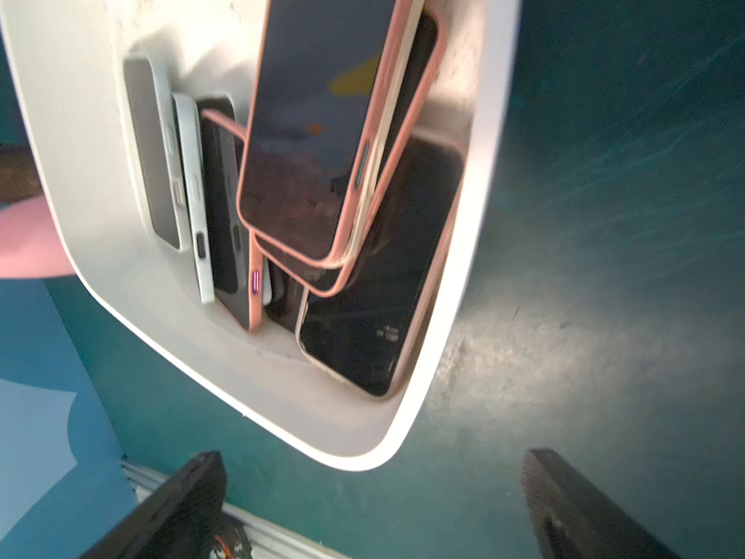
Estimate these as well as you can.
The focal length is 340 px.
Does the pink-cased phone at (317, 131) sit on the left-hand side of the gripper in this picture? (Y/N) Y
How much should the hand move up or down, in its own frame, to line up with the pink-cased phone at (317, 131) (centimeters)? 7.8 centimeters up
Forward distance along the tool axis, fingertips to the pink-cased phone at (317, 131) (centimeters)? about 11.1 centimeters
